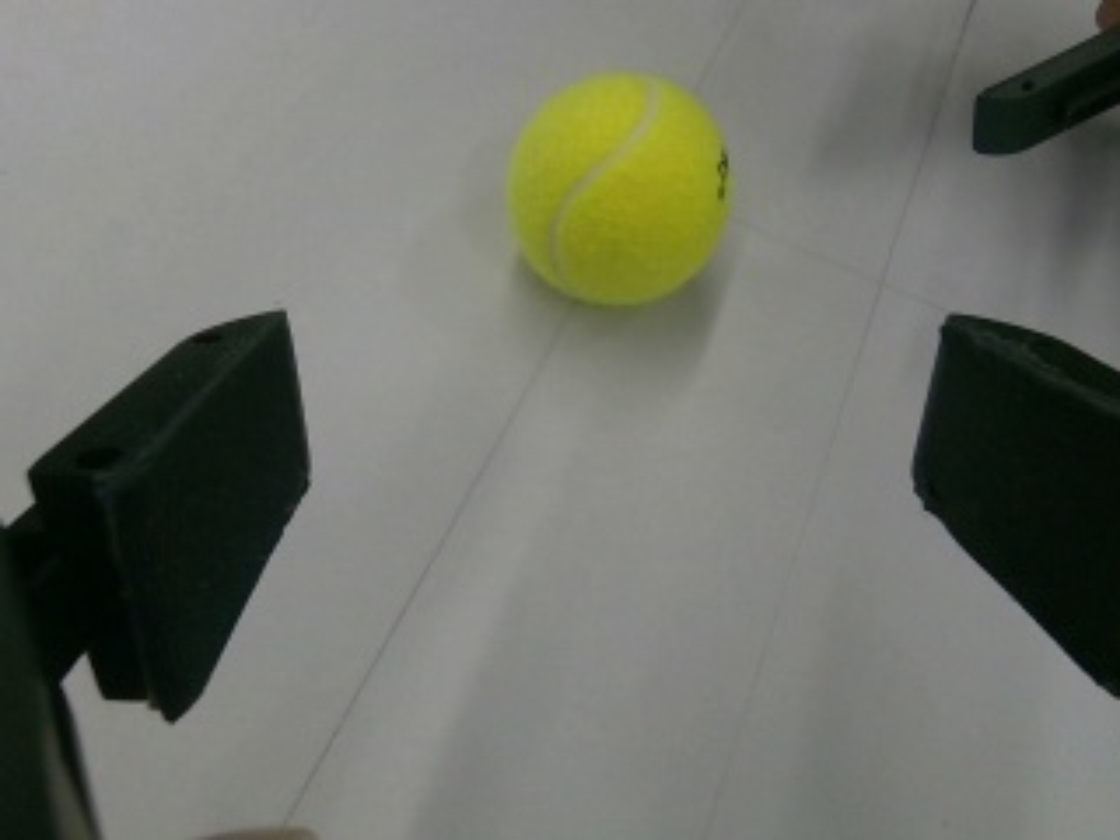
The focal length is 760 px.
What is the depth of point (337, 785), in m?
0.18
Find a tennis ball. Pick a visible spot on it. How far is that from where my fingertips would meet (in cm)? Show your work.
Where the fingertips would meet: at (597, 387), depth ≈ 10.8 cm
Tennis ball: at (617, 173), depth ≈ 19.9 cm
Forward = object depth - fingertip depth = 19.9 - 10.8 = 9.1 cm
Right of the fingertips ≈ 0.9 cm
Down from the fingertips ≈ -6.0 cm
Straight-line distance = sqrt(forward^2 + right^2 + down^2) = sqrt(9.1^2 + 0.9^2 + (-6.0)^2) = 10.9 cm
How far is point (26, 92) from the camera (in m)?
0.26
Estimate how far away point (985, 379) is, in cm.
8.6
